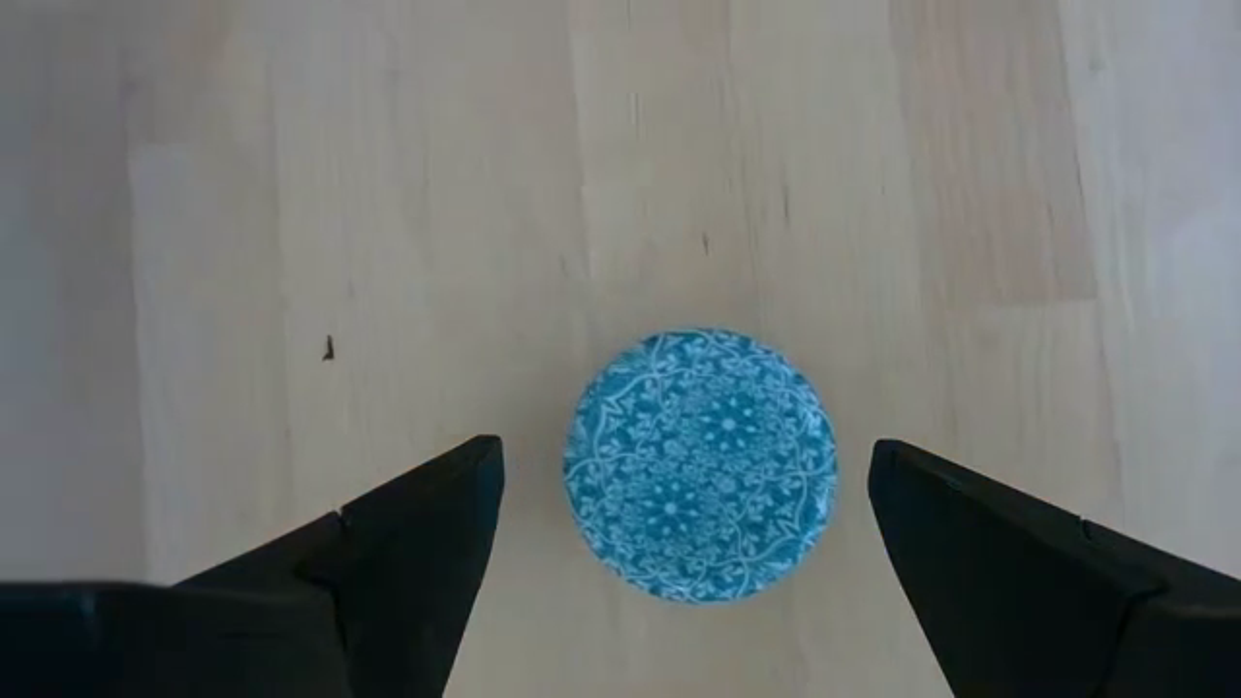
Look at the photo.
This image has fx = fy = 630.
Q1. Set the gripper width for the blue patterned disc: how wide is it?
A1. In reality, the blue patterned disc is 0.061 m wide.

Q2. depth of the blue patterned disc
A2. Along the camera's viewing axis, the blue patterned disc is 0.140 m out.

